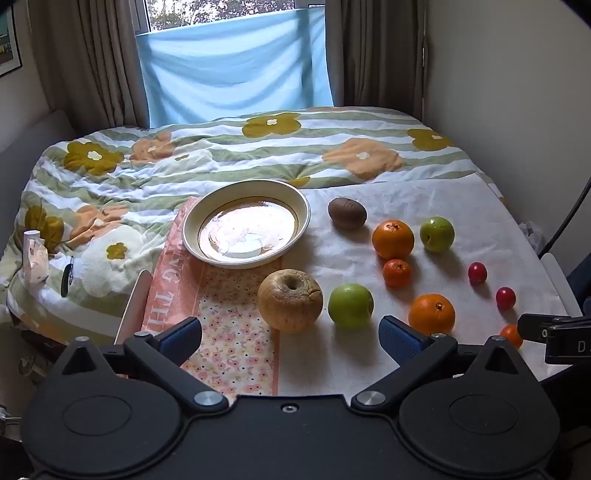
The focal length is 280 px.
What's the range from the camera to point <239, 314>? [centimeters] around 33.6 centimeters
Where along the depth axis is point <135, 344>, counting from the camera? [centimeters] around 8.3 centimeters
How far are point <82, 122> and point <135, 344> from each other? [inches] around 71.2 inches
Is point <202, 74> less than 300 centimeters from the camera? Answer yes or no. yes
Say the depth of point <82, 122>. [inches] around 45.4 inches
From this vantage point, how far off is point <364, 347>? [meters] around 0.294 meters
